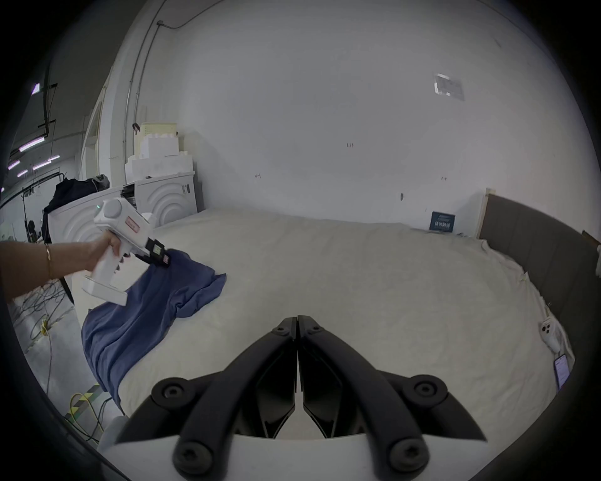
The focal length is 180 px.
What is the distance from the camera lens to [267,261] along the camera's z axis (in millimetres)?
571

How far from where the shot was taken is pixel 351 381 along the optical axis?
4.9cm

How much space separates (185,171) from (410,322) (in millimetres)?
1711

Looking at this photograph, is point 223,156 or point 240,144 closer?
point 240,144

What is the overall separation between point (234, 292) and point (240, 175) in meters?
1.09

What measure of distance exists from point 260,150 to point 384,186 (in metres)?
0.87

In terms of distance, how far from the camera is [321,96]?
2.855 ft

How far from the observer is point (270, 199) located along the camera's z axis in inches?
49.31

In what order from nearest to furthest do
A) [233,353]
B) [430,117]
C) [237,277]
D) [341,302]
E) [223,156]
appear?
[233,353], [341,302], [237,277], [430,117], [223,156]

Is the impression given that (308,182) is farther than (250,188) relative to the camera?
No

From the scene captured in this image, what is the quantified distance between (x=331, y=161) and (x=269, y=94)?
0.66 m

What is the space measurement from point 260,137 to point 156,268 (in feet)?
3.63

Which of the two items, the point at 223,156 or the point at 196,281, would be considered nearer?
the point at 196,281

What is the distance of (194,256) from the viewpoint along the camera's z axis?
589 millimetres

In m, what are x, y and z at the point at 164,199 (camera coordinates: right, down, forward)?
(-1.005, -0.304, 1.037)

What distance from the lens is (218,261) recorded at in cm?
56.9

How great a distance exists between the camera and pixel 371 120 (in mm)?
844

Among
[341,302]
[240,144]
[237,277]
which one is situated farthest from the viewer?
[240,144]

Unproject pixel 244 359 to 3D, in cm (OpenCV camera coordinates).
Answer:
(-2.3, 4.9, 6.1)

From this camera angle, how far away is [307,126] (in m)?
0.98

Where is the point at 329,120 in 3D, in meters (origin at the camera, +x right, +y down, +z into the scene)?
(0.177, -0.739, 0.923)

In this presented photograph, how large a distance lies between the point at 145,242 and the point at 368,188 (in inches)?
42.88

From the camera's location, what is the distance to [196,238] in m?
0.75
